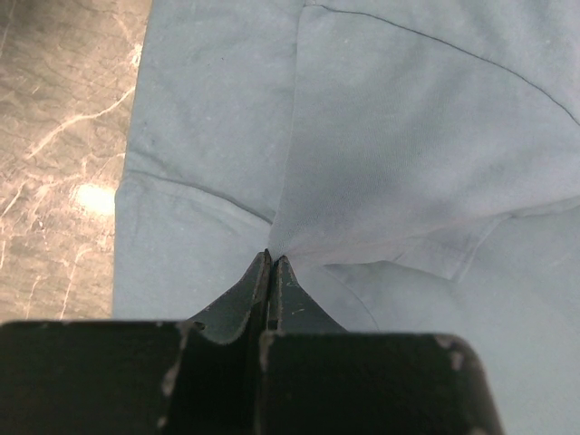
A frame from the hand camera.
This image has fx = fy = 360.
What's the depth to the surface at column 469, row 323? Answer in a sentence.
I'd say 272 millimeters.
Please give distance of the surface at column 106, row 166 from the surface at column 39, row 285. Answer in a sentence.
The distance is about 99 millimeters.
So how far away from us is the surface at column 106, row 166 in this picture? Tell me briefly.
Around 232 millimeters.
